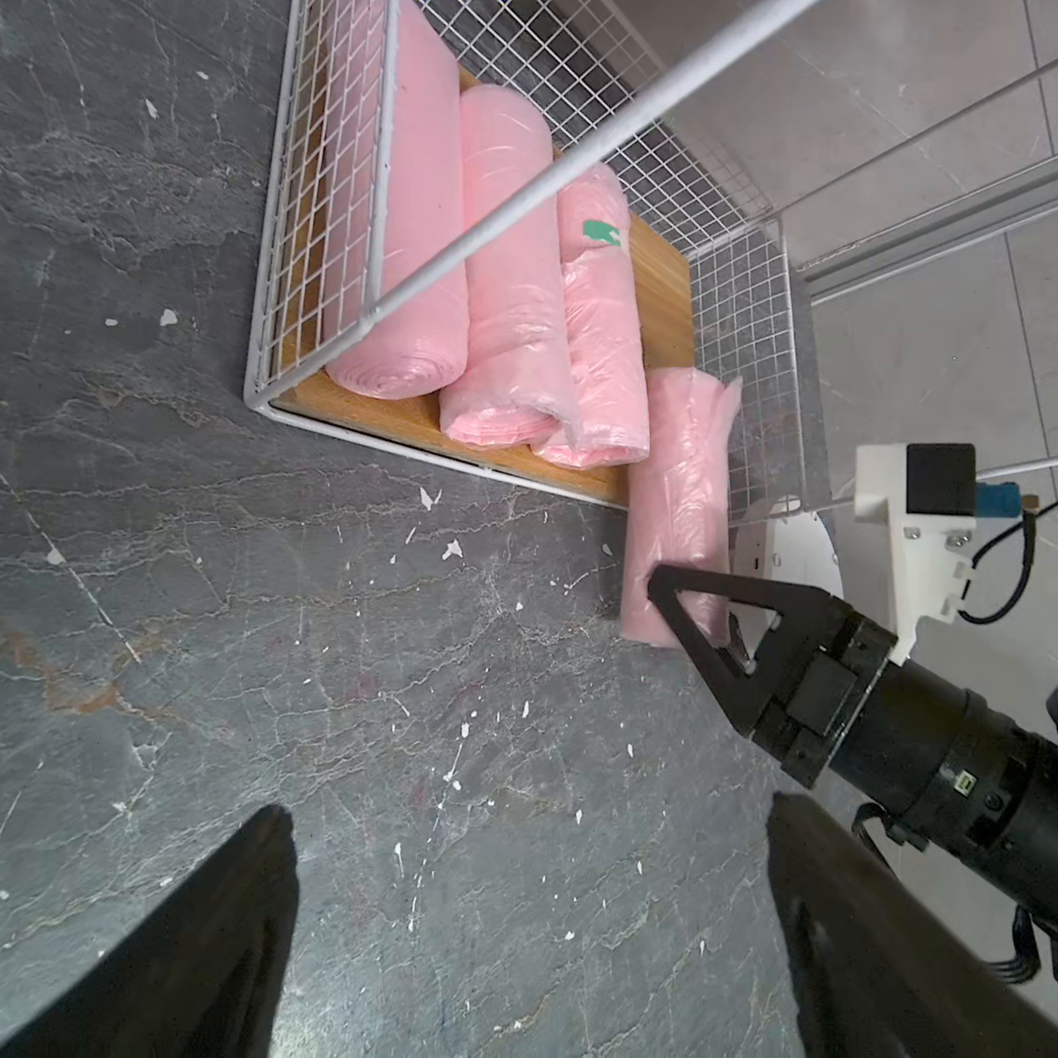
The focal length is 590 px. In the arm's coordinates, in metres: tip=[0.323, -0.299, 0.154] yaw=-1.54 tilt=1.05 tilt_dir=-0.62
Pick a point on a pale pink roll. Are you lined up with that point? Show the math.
Pale pink roll: at (675, 509)
Going straight down, the gripper lands at: (222, 773)
Error right in the picture ≈ 0.180 m
Error up in the picture ≈ 0.106 m
Picture right, in the arm's axes = (cos(yaw), sin(yaw)) = (cos(-1.54), sin(-1.54)) = (0.031, -1.000)
Picture up, in the arm's axes = (-sin(yaw), cos(yaw)) = (1.000, 0.031)
Move = error right * picture right + error up * picture up = 0.180 * (0.031, -1.000) + 0.106 * (1.000, 0.031) = (0.112, -0.177) m
Goal = tip + move = (0.323, -0.299) + (0.112, -0.177) = (0.435, -0.476) m
Length of the move = sqrt(0.112^2 + (-0.177)^2) = 0.209 m
Lined up (within 0.02 m)? 0.209 >= 0.02, so no
